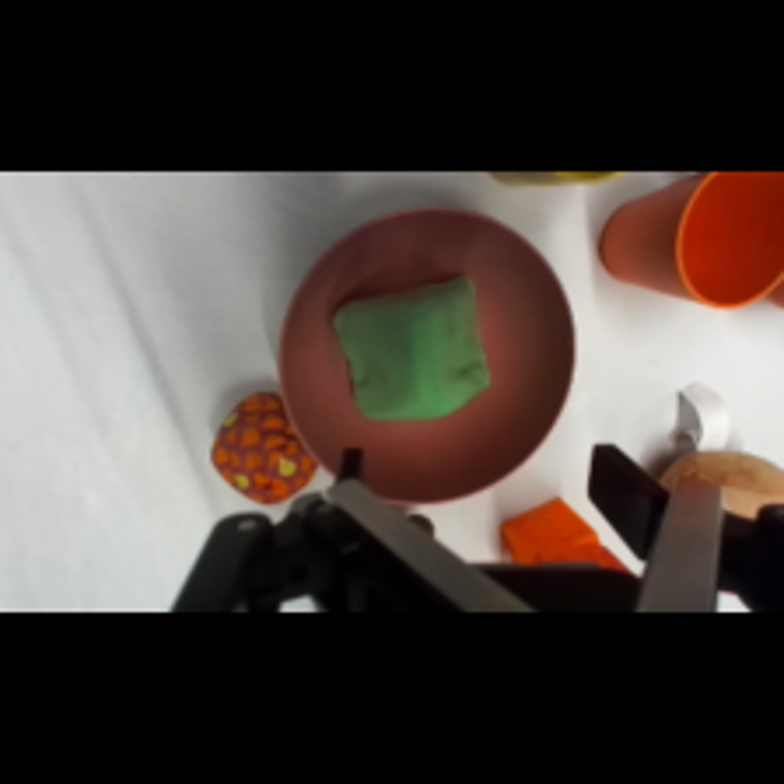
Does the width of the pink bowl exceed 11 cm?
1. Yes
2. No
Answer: 1. Yes
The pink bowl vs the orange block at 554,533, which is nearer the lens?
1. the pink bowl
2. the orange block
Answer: 1. the pink bowl
